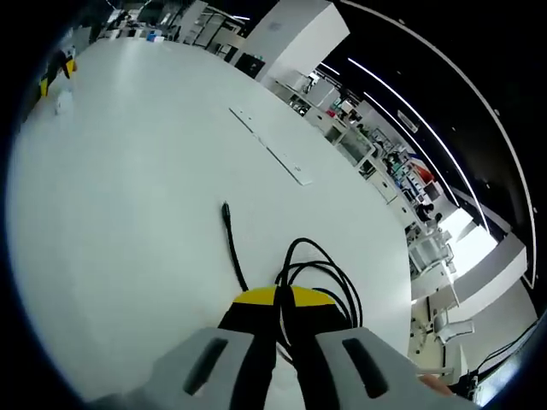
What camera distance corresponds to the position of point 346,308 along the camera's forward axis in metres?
0.223

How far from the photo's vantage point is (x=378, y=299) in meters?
0.288

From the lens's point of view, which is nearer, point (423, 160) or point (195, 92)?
point (195, 92)

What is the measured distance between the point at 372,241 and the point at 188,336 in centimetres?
45.4

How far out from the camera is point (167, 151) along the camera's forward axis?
20.9 centimetres

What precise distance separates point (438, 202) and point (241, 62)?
6495 millimetres

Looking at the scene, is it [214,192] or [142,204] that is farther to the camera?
[214,192]

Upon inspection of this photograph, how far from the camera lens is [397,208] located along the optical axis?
1920mm

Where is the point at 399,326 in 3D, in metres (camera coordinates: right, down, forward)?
(0.255, 0.259, 0.272)

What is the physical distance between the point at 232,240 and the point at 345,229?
0.267 meters

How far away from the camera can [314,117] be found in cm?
218.9

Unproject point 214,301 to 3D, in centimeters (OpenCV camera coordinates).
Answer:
(-6.1, 8.4, 13.8)

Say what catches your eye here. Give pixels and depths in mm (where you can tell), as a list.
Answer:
- flat cover strip [289, 164]: 405 mm
- white table [128, 196]: 138 mm
- black Type-C cable [231, 243]

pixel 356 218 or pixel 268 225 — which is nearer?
pixel 268 225

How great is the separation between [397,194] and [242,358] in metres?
2.356

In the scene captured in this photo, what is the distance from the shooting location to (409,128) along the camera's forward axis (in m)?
4.176

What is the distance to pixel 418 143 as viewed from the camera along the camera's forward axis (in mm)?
4270

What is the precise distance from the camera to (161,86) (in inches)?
11.97
